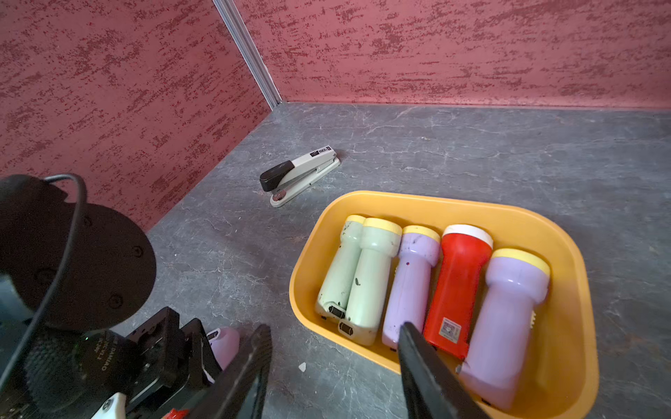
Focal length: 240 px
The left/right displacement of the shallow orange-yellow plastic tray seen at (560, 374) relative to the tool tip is 16.5 centimeters right.
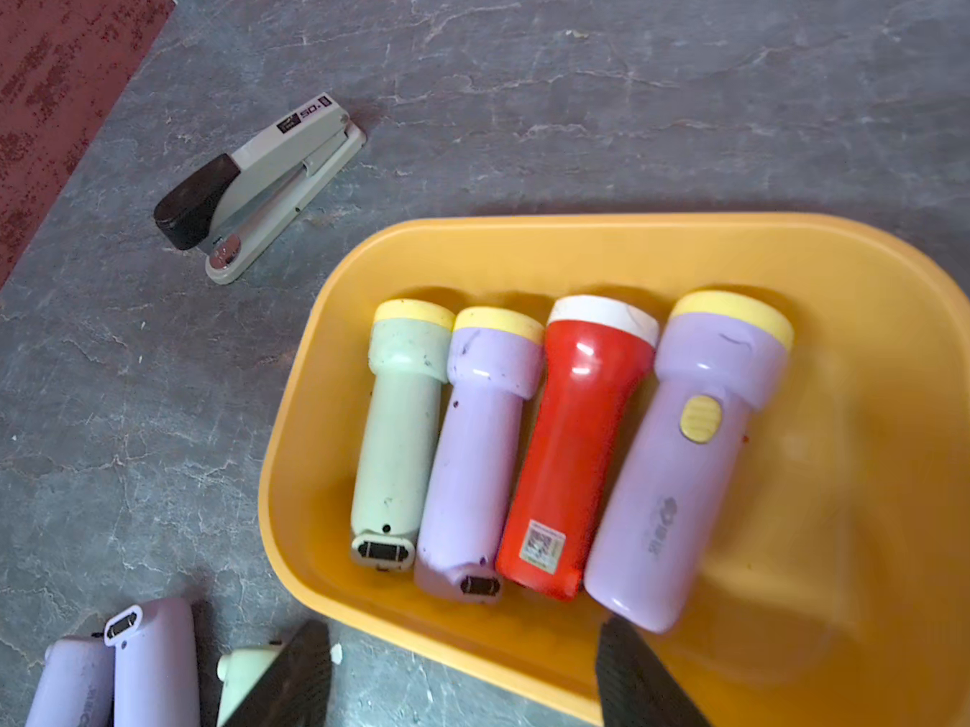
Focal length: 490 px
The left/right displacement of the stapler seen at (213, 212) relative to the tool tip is 16.7 centimeters left.
